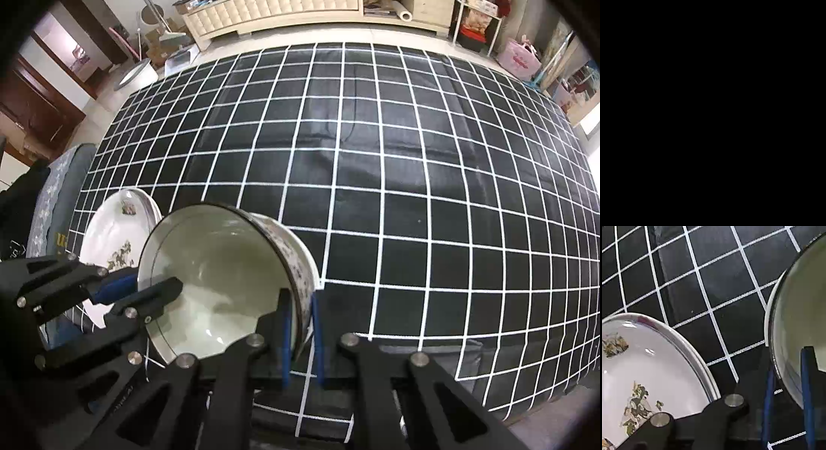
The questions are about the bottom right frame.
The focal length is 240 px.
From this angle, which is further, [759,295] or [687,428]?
[759,295]

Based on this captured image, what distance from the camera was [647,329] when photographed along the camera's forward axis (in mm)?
205

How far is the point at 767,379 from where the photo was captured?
0.312ft

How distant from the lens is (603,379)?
0.824 feet

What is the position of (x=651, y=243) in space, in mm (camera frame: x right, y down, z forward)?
(-80, -107, 271)

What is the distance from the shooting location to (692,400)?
0.217 metres

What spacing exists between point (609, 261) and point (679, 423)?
0.278 m

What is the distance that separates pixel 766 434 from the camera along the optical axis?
7.5 centimetres

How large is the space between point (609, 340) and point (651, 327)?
65 mm

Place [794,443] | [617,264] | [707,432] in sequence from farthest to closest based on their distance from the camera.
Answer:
[617,264] > [794,443] > [707,432]

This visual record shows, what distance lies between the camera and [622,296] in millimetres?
281

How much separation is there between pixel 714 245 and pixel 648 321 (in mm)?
105

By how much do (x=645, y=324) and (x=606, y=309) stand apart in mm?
116

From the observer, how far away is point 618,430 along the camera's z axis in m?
0.244

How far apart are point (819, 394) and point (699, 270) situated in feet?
0.637

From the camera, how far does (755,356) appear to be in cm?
22.1

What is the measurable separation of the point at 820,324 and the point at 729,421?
0.085m

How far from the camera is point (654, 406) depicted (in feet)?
0.756

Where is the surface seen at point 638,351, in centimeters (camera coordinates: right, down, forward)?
(-7.7, 1.6, 23.6)

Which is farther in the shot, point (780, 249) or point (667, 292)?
point (667, 292)

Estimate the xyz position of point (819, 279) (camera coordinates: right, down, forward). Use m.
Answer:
(0.054, -0.030, 0.115)

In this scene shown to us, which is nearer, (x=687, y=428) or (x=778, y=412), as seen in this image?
(x=687, y=428)

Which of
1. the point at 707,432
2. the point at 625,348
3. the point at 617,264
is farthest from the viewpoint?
the point at 617,264
